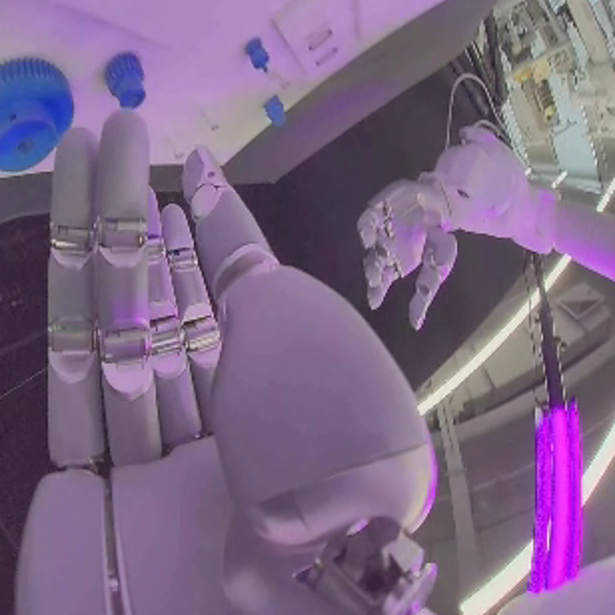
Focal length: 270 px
With point 404,338 set to zero depth, point 482,400 sits at 1825 mm.
Going straight from point 84,16 to point 66,38 covers 12 mm.
Measured from the camera, point 34,80 is 55 mm away.
Measured from the camera, the closer of point 170,168 and point 18,154 is point 18,154.
Point 84,16 appears at a camera distance of 58 mm.
